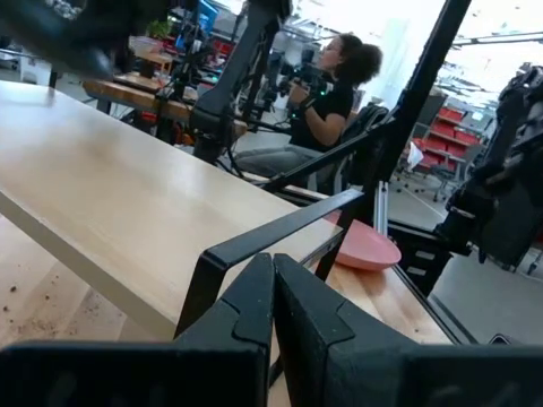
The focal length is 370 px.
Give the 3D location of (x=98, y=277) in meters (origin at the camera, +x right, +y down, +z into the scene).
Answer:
(-0.076, 0.033, 0.154)

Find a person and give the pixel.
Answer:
(330,95)

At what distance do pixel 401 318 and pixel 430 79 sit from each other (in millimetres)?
485

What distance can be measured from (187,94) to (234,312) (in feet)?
6.622

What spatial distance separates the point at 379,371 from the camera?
0.142 ft

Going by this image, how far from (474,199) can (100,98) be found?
5.223 ft

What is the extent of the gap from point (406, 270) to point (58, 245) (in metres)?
0.882

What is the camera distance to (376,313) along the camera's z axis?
0.493m

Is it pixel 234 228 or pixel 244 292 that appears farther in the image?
pixel 234 228

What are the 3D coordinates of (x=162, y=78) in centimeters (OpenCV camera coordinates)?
(-63.8, -72.8, 209.0)

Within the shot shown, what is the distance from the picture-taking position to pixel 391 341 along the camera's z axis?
0.193 feet

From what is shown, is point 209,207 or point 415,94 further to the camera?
point 415,94

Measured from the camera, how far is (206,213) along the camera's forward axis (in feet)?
0.819

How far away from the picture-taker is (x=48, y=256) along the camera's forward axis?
15.01 inches

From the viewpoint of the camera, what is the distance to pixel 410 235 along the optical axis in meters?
0.887

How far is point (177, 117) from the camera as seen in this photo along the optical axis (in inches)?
68.29

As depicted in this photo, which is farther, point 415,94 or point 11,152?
point 415,94

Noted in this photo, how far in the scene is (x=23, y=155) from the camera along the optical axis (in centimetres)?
23.4
